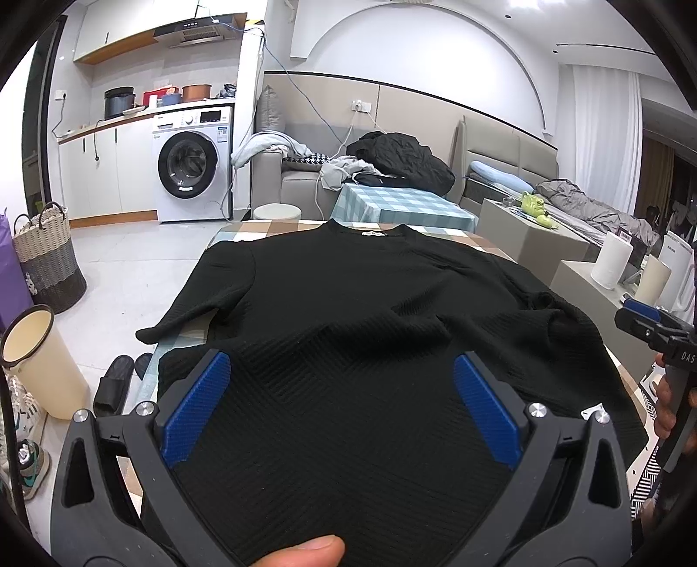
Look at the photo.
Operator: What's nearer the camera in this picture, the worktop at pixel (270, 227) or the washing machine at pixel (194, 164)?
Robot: The worktop
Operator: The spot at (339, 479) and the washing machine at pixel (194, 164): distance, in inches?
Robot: 93.2 inches
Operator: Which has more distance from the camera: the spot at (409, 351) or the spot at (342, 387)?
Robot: The spot at (409, 351)
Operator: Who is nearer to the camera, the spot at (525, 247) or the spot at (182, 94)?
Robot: The spot at (525, 247)
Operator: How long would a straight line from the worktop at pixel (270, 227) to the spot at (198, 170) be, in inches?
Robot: 69.1 inches
